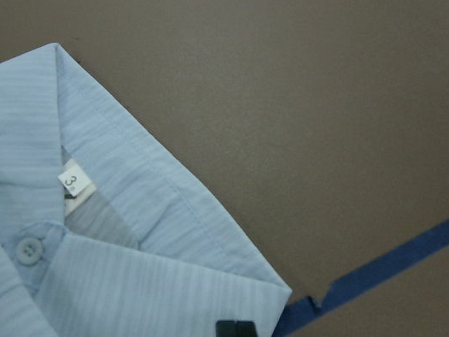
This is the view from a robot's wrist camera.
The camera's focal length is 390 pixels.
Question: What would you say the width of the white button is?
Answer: 1.3 centimetres.

